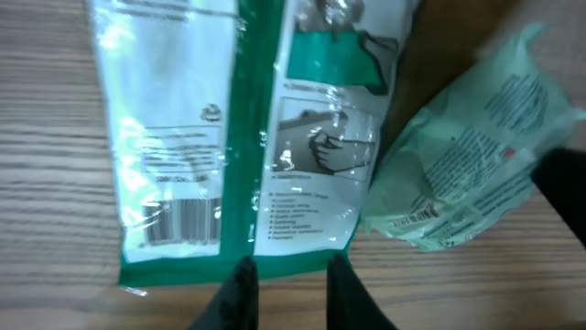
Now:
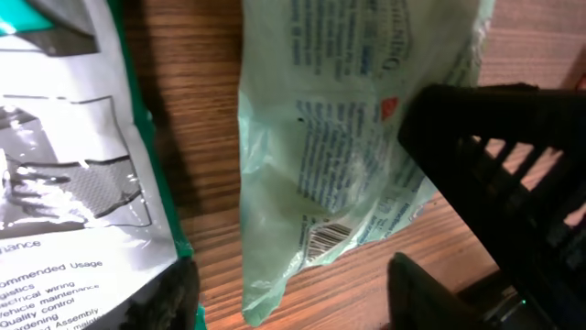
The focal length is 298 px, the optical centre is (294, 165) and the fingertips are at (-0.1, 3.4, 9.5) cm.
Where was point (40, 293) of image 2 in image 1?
[294, 205]
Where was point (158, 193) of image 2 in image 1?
[373, 166]
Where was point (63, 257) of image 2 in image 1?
[315, 188]
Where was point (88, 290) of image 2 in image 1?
[312, 212]
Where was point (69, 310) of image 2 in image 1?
[300, 220]
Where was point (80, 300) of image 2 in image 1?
[306, 216]
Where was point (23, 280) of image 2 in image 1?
[293, 195]
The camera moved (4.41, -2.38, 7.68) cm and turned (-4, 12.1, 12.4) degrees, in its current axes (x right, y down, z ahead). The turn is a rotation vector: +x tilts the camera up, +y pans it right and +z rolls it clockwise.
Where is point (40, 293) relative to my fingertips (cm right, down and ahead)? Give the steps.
In image 1: (294, 205)
Lens distortion: small
Corrected for the turn = (294, 205) rotated by (4, -12.1, -12.4) degrees = (237, 191)
Disparity in x = 237 - 40 = 197 px
Pixels from centre = 237 - 294 = -57 px
Depth = (focal length * move right - pixels from centre * move ahead) / disparity = (298 * 4.41 - (-57) * 7.68) / 197 = (1314.18 - (-437.76)) / 197 = 1751.94 / 197 = 8.9 cm
Right of the camera = (x - centre x) * depth / focal length = (40 - 294) * 8.9 / 298 = -7.6 cm
Down from the camera = (y - centre y) * depth / focal length = (293 - 165) * 8.9 / 298 = 3.8 cm
From the fingertips = (right, down, depth) - fingertips = (-7.6, 3.8, 8.9) - (-0.1, 3.4, 9.5) = (-7.5, 0.4, -0.6) cm
If I closed now, would that point be between the fingertips? no
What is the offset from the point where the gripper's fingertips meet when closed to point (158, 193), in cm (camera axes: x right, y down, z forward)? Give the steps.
In image 1: (373, 166)
Lens distortion: small
Corrected for the turn = (373, 166) rotated by (4, -12.1, -12.4) degrees = (305, 136)
Disparity in x = 305 - 158 = 147 px
Pixels from centre = 305 - 294 = 11 px
Depth = (focal length * move right - pixels from centre * move ahead) / disparity = (298 * 4.41 - 11 * 7.68) / 147 = (1314.18 - 84.48) / 147 = 1229.7 / 147 = 8.4 cm
Right of the camera = (x - centre x) * depth / focal length = (158 - 294) * 8.4 / 298 = -3.8 cm
Down from the camera = (y - centre y) * depth / focal length = (193 - 165) * 8.4 / 298 = 0.8 cm
From the fingertips = (right, down, depth) - fingertips = (-3.8, 0.8, 8.4) - (-0.1, 3.4, 9.5) = (-3.7, -2.6, -1.1) cm
If I closed now, would that point be between the fingertips? no
